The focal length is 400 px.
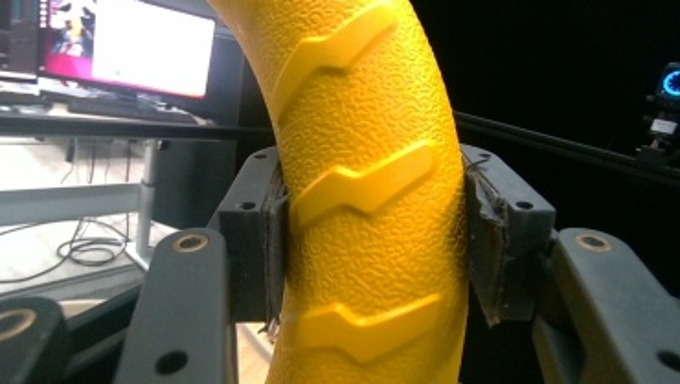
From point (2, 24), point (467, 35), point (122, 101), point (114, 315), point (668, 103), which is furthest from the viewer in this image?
point (122, 101)

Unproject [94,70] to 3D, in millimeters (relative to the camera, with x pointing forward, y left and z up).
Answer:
(1552, 961, 476)

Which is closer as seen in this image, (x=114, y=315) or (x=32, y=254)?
(x=114, y=315)

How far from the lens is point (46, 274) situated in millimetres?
1659

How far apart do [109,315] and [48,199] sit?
1.91 metres

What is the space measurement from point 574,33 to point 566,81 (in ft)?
0.40

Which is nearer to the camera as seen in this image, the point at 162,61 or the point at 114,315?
the point at 114,315

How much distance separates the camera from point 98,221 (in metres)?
2.13

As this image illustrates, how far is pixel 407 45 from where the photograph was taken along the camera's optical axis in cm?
8.5

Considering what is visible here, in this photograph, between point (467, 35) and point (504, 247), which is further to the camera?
point (467, 35)

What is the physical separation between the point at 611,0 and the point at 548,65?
0.19 meters

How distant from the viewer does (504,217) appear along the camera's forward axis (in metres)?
0.08

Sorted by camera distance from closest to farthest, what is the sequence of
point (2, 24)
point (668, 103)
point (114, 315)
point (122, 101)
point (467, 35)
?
1. point (114, 315)
2. point (668, 103)
3. point (467, 35)
4. point (2, 24)
5. point (122, 101)

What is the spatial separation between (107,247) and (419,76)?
7.295ft

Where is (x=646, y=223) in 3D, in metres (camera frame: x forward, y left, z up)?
(0.964, -0.750, -0.076)

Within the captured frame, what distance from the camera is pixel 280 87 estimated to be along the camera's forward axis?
3.43 inches

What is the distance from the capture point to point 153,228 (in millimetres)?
2015

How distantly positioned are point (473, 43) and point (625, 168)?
0.53 meters

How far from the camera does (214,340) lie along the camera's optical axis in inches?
2.14

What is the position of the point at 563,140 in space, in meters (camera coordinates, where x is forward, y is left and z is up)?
(1.030, -0.584, 0.135)

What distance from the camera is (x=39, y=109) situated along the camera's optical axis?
1396 mm

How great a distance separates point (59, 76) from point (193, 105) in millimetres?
502

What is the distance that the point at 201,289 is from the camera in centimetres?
6.3
